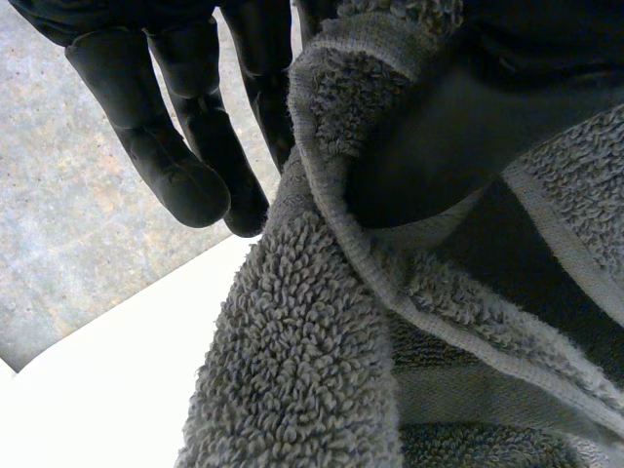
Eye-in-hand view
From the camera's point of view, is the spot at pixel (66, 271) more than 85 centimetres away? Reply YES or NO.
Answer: NO
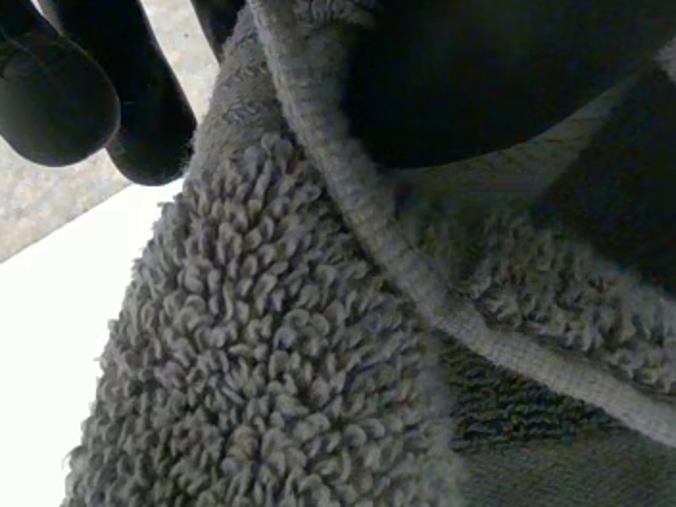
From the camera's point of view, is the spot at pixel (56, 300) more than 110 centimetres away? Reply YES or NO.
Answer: NO
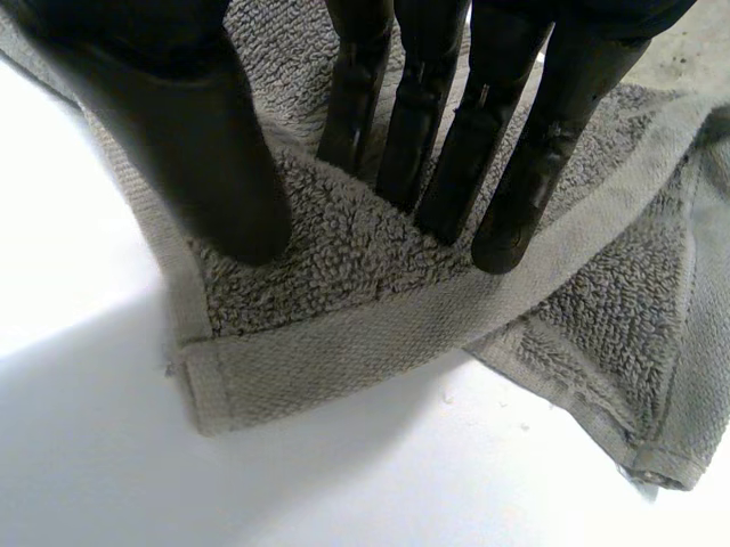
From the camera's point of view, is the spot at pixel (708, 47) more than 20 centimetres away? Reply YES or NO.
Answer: YES
